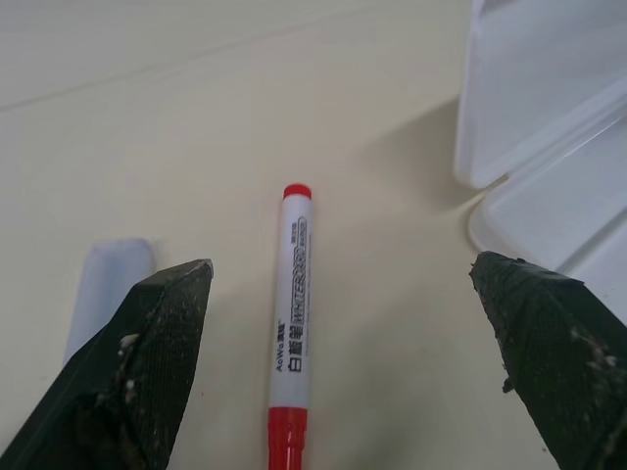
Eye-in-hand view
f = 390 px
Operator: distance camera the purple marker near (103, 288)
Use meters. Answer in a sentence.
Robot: The purple marker near (103, 288) appears at a camera distance of 0.154m.
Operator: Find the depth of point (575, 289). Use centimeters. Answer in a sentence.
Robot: The estimated depth of point (575, 289) from the camera is 7.3cm.
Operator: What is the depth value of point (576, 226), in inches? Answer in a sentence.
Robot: Relative to the camera, point (576, 226) sits at a depth of 7.3in.
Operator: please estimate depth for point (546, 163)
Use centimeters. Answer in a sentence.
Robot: The estimated depth of point (546, 163) from the camera is 20.5cm.
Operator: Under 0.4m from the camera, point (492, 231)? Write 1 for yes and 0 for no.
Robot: 1
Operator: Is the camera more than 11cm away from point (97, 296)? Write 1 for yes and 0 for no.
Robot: 1
